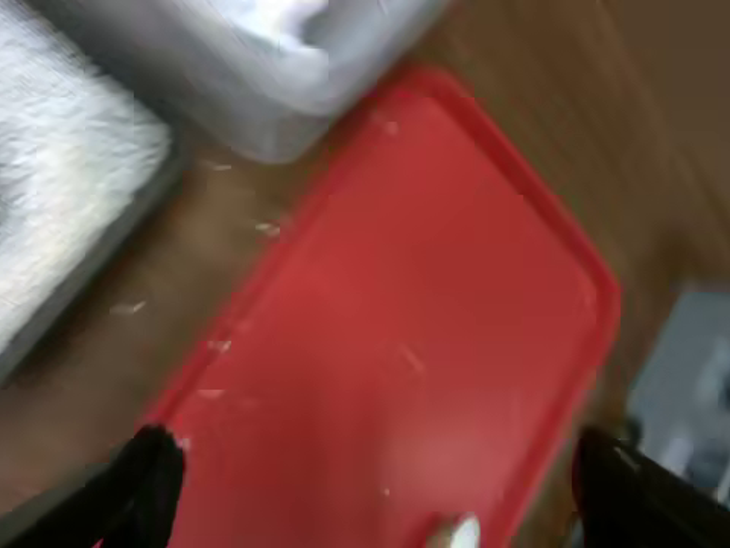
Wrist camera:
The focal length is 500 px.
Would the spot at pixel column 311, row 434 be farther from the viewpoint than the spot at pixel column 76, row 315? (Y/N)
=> Y
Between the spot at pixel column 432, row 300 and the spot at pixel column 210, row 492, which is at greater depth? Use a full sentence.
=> Of the spot at pixel column 432, row 300 and the spot at pixel column 210, row 492, the one with the larger depth is the spot at pixel column 432, row 300.
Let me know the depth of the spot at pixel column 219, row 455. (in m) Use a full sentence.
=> In camera coordinates, the spot at pixel column 219, row 455 has a depth of 0.292 meters.
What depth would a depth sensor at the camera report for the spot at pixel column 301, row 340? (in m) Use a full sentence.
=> The depth at the spot at pixel column 301, row 340 is 0.312 meters.
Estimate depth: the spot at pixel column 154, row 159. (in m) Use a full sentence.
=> From where the picture was taken, the spot at pixel column 154, row 159 is about 0.265 meters away.
